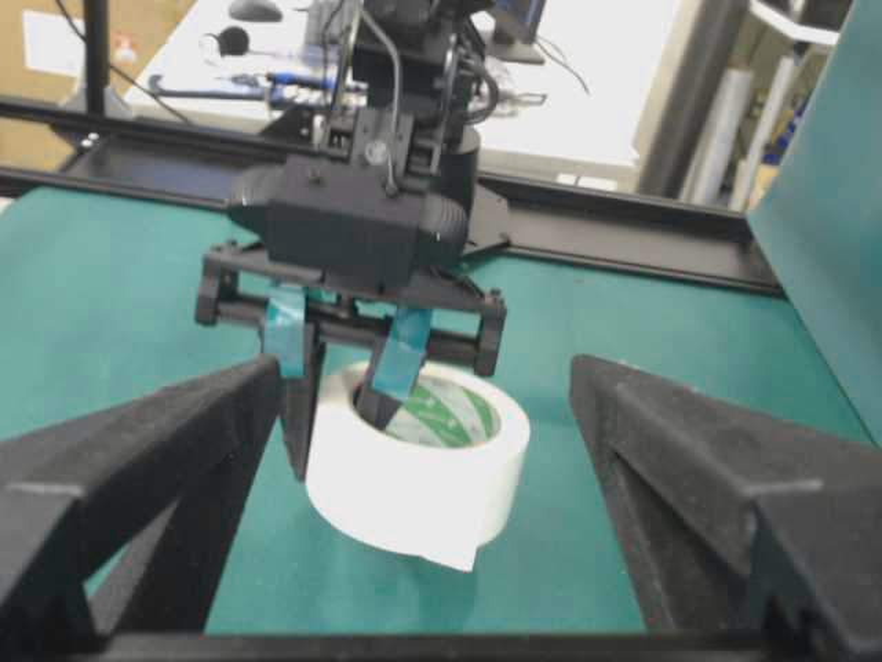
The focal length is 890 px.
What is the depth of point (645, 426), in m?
0.115
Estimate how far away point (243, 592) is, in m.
0.443
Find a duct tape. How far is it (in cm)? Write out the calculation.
Location: (418, 464)
Edges: (313, 430), (517, 485)
Span in the image = √((517 - 313)² + (485 - 430)²) = 211 px
True span ≈ 9.1 cm
Depth = focal length × true span / span in the image = 890 × 9.1 / 211 = 38.4 cm
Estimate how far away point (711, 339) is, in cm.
74.2
